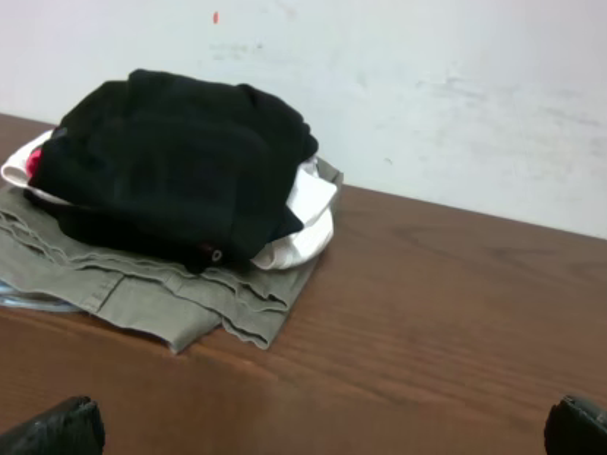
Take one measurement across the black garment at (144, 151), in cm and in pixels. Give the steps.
Physical size ≈ 18.4 cm
Endpoints: (58, 130), (291, 187)
Apparent size = √((291 - 58)² + (187 - 130)²) = 240 px
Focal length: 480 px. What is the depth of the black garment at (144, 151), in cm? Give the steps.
Distance = focal length × physical size / apparent size = 480 × 18.4 / 240 = 36.8 cm
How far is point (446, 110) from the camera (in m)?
0.551
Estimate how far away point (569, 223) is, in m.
0.606
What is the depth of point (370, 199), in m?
0.586
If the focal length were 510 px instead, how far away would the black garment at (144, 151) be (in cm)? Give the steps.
Distance = focal length × physical size / apparent size = 510 × 18.4 / 240 = 39.1 cm
